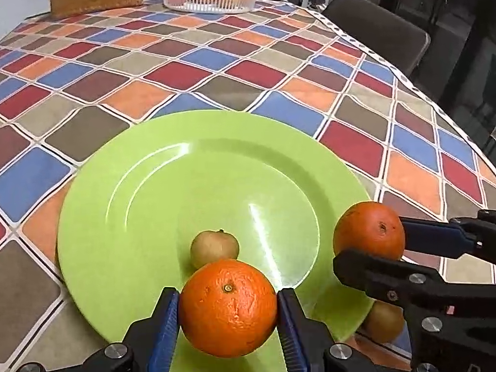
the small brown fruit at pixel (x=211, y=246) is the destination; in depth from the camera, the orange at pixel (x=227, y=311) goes farther
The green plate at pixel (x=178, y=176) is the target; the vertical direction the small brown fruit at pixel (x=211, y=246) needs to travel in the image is up.
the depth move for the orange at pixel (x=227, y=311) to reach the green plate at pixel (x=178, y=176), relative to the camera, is farther
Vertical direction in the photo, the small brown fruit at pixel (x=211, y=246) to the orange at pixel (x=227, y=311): down.
